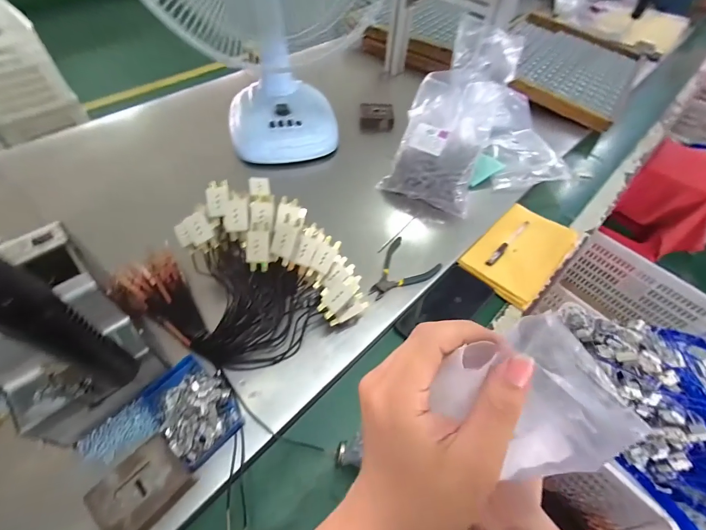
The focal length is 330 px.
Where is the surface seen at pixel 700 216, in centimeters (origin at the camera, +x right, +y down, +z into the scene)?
(132.7, -18.3, 126.6)

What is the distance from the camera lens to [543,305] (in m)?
1.19

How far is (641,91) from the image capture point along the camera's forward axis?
127.1 centimetres

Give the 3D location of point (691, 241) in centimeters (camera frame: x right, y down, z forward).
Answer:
(135.9, -9.5, 133.4)

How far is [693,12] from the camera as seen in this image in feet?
5.35

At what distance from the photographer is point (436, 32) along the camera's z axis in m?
0.98

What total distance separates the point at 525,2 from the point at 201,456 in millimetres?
2027

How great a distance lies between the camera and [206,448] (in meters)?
0.36

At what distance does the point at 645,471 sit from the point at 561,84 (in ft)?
3.27

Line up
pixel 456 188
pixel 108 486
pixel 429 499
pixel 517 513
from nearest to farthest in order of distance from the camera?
pixel 429 499 < pixel 517 513 < pixel 108 486 < pixel 456 188

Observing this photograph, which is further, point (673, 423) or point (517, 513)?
point (673, 423)

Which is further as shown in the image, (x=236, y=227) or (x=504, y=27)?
(x=504, y=27)

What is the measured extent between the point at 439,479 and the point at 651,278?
1.56 meters

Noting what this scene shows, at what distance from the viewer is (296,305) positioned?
0.47m

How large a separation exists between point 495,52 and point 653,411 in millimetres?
916

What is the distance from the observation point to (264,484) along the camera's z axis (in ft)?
1.23

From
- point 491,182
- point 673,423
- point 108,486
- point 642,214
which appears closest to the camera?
point 108,486

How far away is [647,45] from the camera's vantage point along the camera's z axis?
108.8cm

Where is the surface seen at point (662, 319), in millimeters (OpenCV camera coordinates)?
(1218, 215, 1307)

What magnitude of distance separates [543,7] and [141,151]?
1.69 metres

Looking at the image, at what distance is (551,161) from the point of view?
0.74 metres

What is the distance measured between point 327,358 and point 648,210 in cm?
150.5

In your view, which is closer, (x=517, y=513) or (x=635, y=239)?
(x=517, y=513)
